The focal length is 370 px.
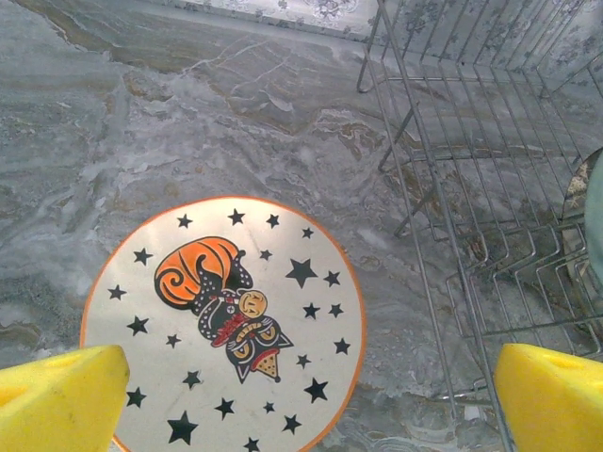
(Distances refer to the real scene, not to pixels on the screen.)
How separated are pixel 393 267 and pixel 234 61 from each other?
11.43 inches

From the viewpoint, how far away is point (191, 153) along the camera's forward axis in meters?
0.366

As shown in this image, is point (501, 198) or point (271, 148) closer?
point (271, 148)

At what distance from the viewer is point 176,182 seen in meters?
0.352

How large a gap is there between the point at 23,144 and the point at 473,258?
452 mm

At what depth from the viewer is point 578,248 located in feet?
1.363

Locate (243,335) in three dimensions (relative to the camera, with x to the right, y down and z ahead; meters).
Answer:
(-0.051, 0.090, 0.304)

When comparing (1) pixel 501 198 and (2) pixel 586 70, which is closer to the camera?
(1) pixel 501 198

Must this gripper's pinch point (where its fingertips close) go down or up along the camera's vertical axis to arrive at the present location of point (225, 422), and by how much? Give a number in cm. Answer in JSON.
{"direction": "down", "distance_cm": 11.1}

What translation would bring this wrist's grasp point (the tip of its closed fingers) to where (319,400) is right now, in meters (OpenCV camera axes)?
(0.009, 0.101, 0.194)

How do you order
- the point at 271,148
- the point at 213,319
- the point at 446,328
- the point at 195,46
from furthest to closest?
the point at 195,46
the point at 271,148
the point at 446,328
the point at 213,319

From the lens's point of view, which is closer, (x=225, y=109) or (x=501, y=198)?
(x=225, y=109)

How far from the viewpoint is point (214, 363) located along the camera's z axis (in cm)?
29.0

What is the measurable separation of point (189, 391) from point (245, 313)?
7.2 centimetres

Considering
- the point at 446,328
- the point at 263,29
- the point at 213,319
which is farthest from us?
the point at 263,29

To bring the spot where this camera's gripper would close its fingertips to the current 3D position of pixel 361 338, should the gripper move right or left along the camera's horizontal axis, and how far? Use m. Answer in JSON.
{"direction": "right", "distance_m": 0.044}

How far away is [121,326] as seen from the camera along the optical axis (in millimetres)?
281

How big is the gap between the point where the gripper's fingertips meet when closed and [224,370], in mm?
222

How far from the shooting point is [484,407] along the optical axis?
1.084 feet

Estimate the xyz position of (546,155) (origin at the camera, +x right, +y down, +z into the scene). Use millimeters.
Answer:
(301, -89, 458)

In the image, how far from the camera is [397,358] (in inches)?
13.04

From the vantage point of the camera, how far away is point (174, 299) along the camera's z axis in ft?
0.988

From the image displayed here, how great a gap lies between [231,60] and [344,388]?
0.362 meters

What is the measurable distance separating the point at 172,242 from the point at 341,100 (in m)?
0.253

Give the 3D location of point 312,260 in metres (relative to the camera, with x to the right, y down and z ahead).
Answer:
(0.006, 0.030, 0.332)

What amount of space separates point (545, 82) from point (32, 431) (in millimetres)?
647

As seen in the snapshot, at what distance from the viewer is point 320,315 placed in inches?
12.51
